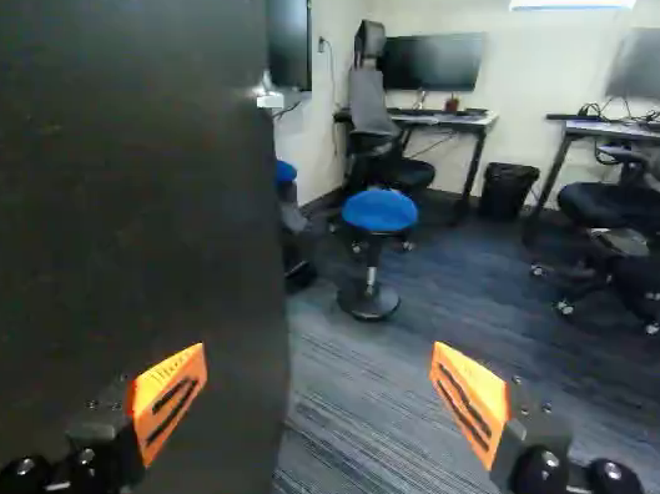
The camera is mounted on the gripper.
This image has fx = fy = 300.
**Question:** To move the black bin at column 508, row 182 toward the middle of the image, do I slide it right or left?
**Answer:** left

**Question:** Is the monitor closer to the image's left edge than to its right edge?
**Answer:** no

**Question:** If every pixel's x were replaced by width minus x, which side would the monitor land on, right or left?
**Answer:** left

